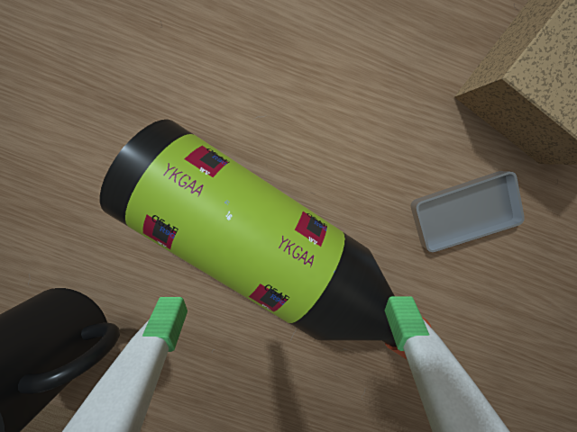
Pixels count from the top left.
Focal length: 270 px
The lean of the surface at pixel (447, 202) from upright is 90°.
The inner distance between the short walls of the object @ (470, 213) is 6.6 centimetres.
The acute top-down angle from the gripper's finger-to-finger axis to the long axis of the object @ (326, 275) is 33°.
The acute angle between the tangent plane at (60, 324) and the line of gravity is 0°.
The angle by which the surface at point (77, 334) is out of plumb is 1°.
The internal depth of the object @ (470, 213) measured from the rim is 0.8 centimetres.
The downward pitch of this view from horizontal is 78°.
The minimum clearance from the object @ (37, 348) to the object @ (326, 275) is 7.8 centimetres.
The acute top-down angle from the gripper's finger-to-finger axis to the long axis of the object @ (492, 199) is 20°.
